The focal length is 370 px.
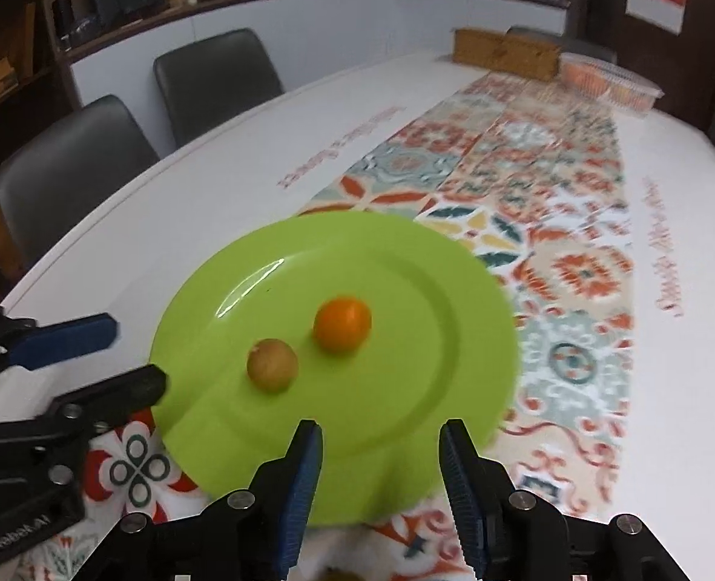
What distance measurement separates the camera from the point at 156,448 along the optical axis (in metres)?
0.179

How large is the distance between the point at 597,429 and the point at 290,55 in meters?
1.415

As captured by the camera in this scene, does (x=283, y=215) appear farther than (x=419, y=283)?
Yes

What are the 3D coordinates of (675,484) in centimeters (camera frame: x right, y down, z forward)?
(18.1, 10.5, 13.1)

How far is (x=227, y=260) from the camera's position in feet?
0.840

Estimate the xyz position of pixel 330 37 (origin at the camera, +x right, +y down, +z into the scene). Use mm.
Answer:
(-125, -1043, 1277)

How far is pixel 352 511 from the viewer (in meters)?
0.135

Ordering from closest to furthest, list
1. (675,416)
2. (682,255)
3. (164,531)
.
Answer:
(164,531)
(675,416)
(682,255)

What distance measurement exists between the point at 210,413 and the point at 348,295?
11.3cm

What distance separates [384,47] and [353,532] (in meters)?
1.995

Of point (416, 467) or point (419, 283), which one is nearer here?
point (416, 467)

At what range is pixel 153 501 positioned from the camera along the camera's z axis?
0.156 m

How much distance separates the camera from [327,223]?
0.276m

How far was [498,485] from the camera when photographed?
0.077 metres

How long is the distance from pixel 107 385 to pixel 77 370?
17.2 centimetres

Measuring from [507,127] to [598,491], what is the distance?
0.468 metres

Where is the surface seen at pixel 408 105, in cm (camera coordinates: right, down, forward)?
(7.5, -29.0, 52.6)

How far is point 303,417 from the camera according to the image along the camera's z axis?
0.184 meters

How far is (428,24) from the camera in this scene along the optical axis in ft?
4.863

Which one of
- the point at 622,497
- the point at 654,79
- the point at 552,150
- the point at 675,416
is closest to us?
the point at 622,497

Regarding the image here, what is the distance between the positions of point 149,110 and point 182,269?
2.690 ft

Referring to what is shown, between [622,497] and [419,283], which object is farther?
[419,283]

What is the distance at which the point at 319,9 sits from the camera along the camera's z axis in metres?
1.162
